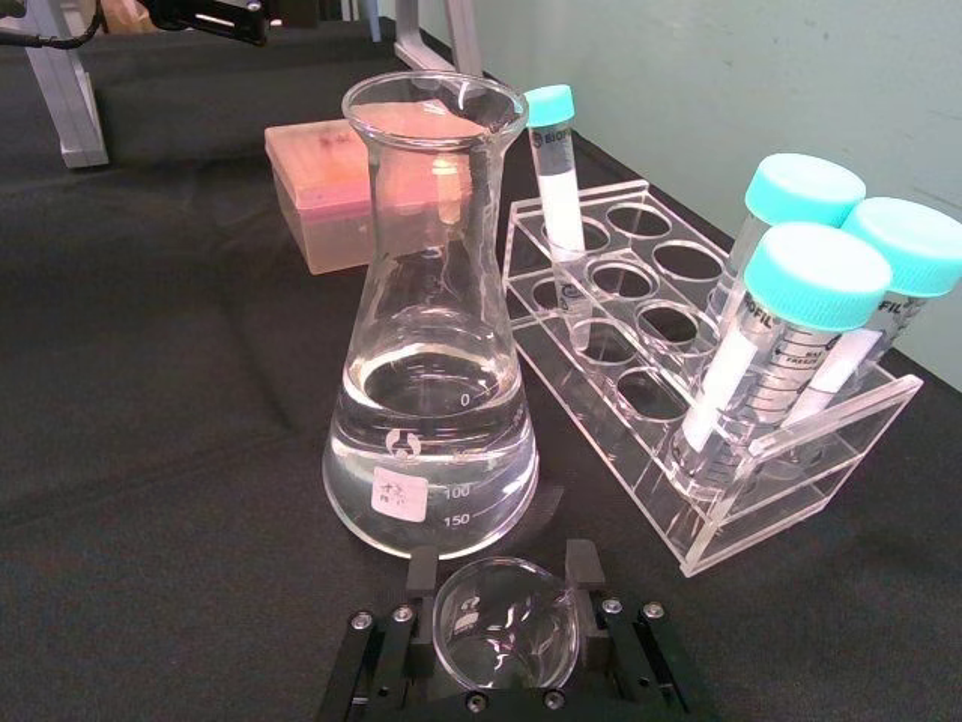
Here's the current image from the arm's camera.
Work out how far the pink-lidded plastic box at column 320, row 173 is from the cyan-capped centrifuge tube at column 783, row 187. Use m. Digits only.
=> 0.232
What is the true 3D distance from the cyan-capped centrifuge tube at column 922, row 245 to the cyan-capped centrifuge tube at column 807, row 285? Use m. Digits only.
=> 0.042
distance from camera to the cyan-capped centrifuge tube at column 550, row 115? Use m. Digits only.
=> 0.227
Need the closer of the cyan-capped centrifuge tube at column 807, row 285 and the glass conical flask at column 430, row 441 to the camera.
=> cyan-capped centrifuge tube
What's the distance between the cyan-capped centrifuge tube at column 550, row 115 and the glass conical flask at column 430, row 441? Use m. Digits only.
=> 0.134
